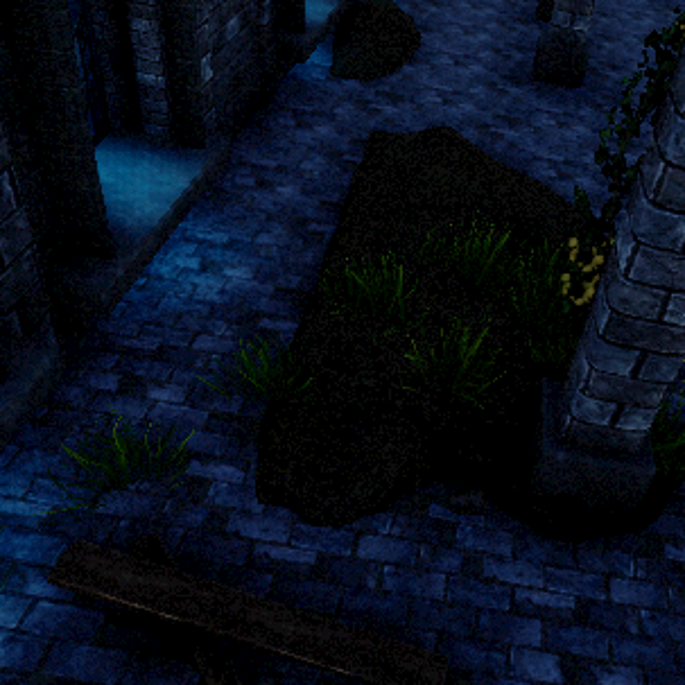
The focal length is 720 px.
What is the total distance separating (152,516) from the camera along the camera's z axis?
169 inches

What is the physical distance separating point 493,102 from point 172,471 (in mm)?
7089

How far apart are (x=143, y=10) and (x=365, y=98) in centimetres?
400

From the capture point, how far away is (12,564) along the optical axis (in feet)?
13.2

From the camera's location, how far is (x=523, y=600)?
3885mm

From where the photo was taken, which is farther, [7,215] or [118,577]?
[7,215]

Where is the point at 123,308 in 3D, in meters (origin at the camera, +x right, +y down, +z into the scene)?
(-1.57, -0.22, 5.77)

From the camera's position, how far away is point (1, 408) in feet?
13.4

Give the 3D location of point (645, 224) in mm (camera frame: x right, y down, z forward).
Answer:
(1427, -548, 3251)

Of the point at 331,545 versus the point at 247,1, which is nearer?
the point at 331,545

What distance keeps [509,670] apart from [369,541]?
108 centimetres

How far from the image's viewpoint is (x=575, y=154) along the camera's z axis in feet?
28.2

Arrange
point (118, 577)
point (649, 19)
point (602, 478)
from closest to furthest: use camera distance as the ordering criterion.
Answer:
1. point (118, 577)
2. point (602, 478)
3. point (649, 19)

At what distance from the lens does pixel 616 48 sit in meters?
12.0

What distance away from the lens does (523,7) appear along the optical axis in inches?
522

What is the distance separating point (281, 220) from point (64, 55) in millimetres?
2764

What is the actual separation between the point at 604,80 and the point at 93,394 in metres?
9.06

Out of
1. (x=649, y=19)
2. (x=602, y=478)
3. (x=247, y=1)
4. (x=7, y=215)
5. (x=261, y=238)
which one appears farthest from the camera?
(x=649, y=19)

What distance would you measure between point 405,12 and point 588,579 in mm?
10646

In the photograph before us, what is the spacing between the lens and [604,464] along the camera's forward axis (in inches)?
160

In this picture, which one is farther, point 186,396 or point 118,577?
point 186,396

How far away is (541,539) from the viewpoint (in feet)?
13.8

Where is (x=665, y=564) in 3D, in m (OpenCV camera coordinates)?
(1.99, 1.36, 4.09)
